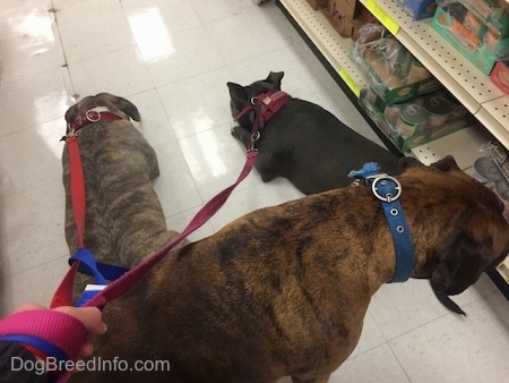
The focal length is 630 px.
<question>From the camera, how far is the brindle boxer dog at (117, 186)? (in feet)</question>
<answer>The picture puts the brindle boxer dog at (117, 186) at a depth of 6.8ft.</answer>
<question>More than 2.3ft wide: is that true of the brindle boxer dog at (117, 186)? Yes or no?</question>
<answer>no</answer>
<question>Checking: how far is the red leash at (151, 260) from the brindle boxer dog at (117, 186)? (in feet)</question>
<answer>The distance of the red leash at (151, 260) from the brindle boxer dog at (117, 186) is about 2.5ft.</answer>
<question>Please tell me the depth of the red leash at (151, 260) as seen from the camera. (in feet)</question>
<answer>Seen from the camera, the red leash at (151, 260) lies at a depth of 4.5ft.</answer>
